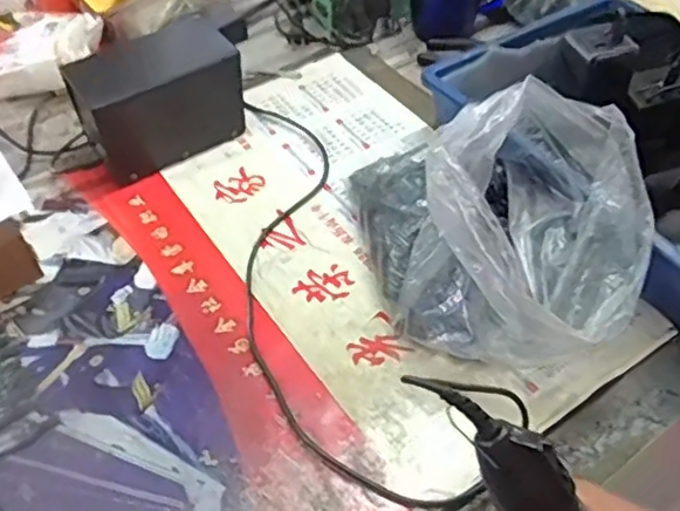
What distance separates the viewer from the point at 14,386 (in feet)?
1.857

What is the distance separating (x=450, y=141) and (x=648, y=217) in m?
0.168

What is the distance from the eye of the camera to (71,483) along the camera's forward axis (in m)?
0.510

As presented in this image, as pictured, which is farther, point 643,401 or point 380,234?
point 380,234

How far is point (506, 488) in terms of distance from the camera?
0.368m

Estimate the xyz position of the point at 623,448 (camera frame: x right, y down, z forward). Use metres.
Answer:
(0.207, 0.141, 0.494)

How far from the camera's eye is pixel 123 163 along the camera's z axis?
2.319 feet

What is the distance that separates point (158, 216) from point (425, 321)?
307 mm

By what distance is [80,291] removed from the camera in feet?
2.075

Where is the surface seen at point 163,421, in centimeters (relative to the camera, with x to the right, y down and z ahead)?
(-13.7, 12.9, 54.0)

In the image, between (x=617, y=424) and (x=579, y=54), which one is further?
(x=579, y=54)

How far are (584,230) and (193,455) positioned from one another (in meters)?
0.344

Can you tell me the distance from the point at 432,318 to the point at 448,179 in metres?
0.108

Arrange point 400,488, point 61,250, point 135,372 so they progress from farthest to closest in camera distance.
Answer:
point 61,250, point 135,372, point 400,488

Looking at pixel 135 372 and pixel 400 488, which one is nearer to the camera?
pixel 400 488

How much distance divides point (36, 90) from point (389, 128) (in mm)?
414

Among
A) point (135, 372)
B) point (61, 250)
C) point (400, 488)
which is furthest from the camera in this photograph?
point (61, 250)

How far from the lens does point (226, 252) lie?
2.156 ft

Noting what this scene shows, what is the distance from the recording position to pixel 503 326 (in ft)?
1.651

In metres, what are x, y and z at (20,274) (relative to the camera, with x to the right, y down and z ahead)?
(-0.292, 0.018, 0.639)

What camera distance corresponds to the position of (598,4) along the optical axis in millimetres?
793

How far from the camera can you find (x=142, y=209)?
2.296 ft

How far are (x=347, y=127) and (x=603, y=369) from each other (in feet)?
1.266
